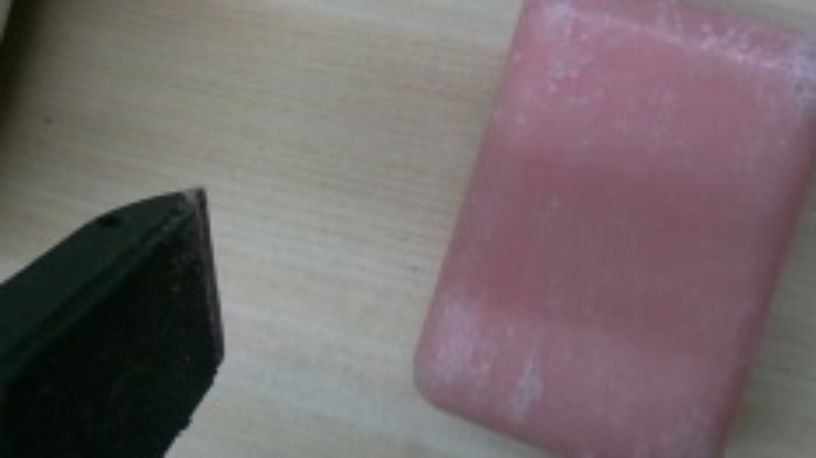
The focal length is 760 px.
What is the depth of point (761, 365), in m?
0.142
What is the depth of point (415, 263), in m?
0.155
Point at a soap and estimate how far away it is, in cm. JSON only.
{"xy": [656, 134], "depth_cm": 11.8}
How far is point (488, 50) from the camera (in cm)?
15.4
